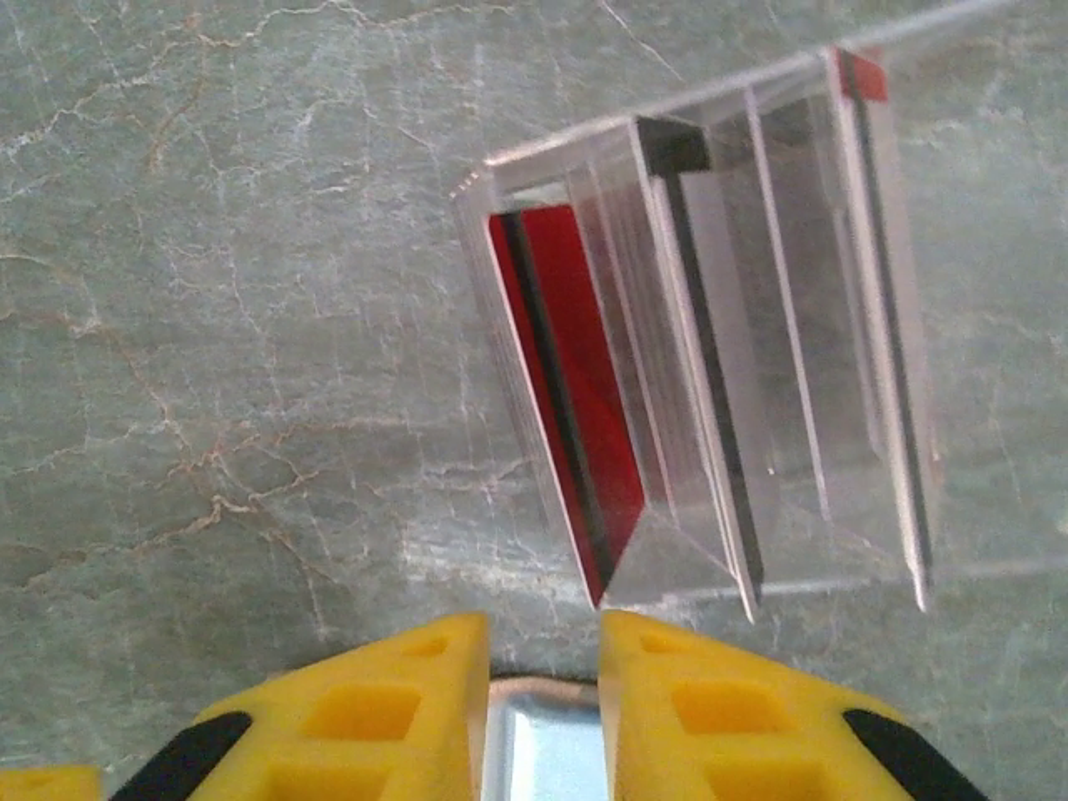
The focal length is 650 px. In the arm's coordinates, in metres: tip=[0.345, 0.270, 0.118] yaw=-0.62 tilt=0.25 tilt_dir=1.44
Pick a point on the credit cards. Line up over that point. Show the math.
Credit cards: at (576, 418)
Going straight down, the gripper lands at: (569, 509)
Gap right in the image ~ 0.000 m
Gap up in the image ~ 0.015 m
Image right, in the arm's axes = (cos(yaw), sin(yaw)) = (cos(-0.62), sin(-0.62)) = (0.814, -0.581)
Image up, in the arm's axes = (-sin(yaw), cos(yaw)) = (0.581, 0.814)
Move = gap right * image right + gap up * image up = 0.000 * (0.814, -0.581) + 0.015 * (0.581, 0.814) = (0.009, 0.012) m
New position = tip + move = (0.345, 0.270) + (0.009, 0.012) = (0.354, 0.282) m
Length of the move = sqrt(0.009**2 + 0.012**2) = 0.015 m
Already lined up (within 0.02 m)? 0.015 < 0.02, so yes
